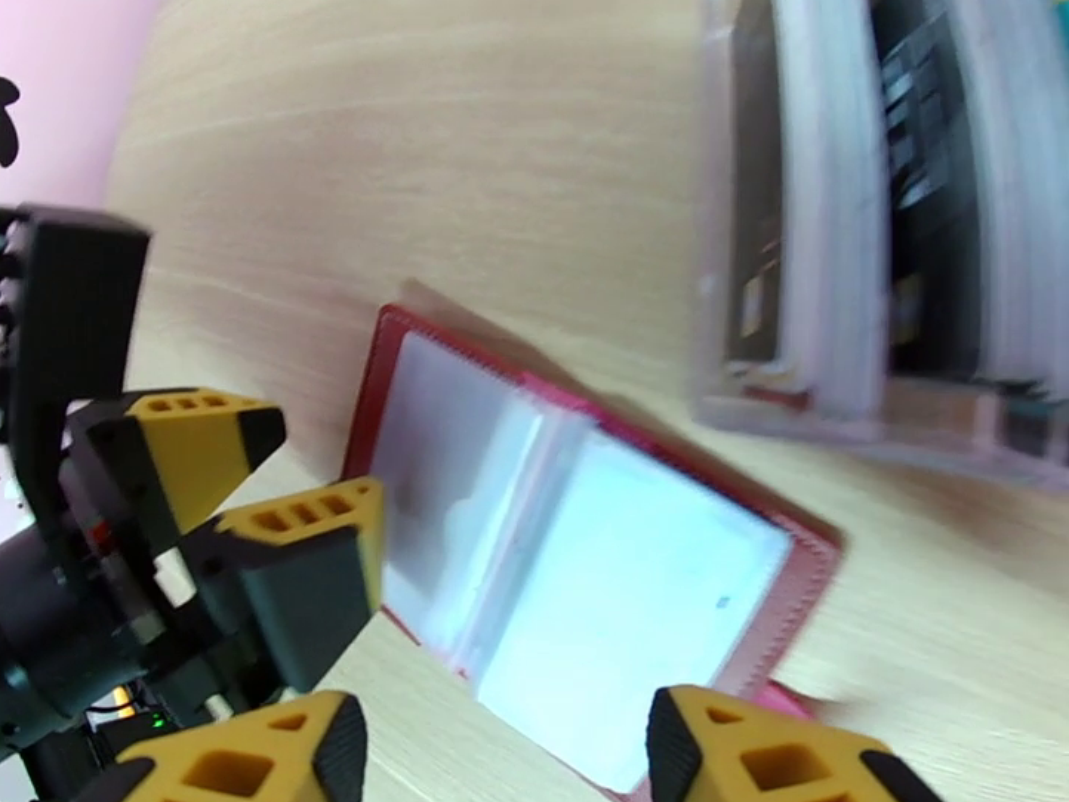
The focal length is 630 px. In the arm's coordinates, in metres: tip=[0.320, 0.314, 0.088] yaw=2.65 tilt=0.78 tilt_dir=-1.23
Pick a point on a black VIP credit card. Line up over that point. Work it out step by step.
Black VIP credit card: at (936, 296)
Where the gripper would land: (680, 602)
Error right in the image ~ 0.061 m
Error up in the image ~ 0.064 m
Image right, in the arm's axes = (cos(yaw), sin(yaw)) = (cos(2.65), sin(2.65)) = (-0.882, 0.472)
Image up, in the arm's axes = (-sin(yaw), cos(yaw)) = (-0.472, -0.882)
Move = error right * image right + error up * image up = 0.061 * (-0.882, 0.472) + 0.064 * (-0.472, -0.882) = (-0.084, -0.028) m
New position = tip + move = (0.320, 0.314) + (-0.084, -0.028) = (0.236, 0.286) m
Distance to move = sqrt((-0.084)**2 + (-0.028)**2) = 0.089 m
Lined up before moving (within 0.02 m)? 0.089 >= 0.02, so no
